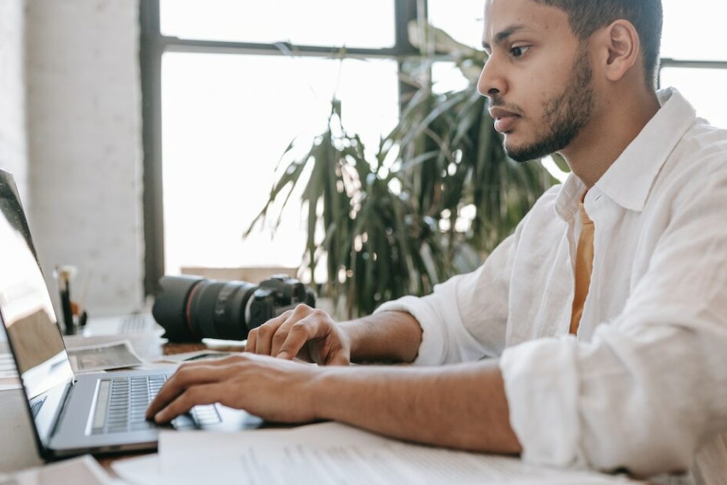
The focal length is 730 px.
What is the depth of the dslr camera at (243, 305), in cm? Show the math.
Edges: (152, 305), (315, 305)
Physical size ≈ 33.1 cm
Apparent size = 315 - 152 = 163 px
Depth = focal length * physical size / apparent size = 730 * 33.1 / 163 = 148.2 cm
